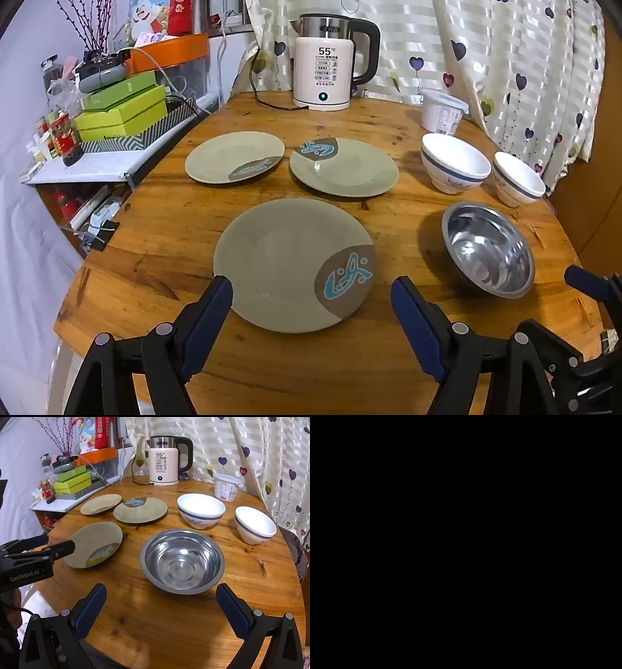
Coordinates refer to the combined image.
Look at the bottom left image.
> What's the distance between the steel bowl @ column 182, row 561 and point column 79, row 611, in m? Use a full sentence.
The actual distance between the steel bowl @ column 182, row 561 and point column 79, row 611 is close to 0.192 meters.
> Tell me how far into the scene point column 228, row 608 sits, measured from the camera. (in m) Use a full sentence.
Point column 228, row 608 sits 0.076 meters from the camera.
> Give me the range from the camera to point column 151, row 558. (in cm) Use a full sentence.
Seen from the camera, point column 151, row 558 lies at a depth of 21.0 centimeters.
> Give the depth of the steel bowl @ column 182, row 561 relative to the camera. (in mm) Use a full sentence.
The steel bowl @ column 182, row 561 lies at roughly 230 millimeters from the camera.
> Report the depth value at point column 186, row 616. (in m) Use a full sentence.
The range from the camera to point column 186, row 616 is 0.158 meters.
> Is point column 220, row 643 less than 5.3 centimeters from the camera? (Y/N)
N
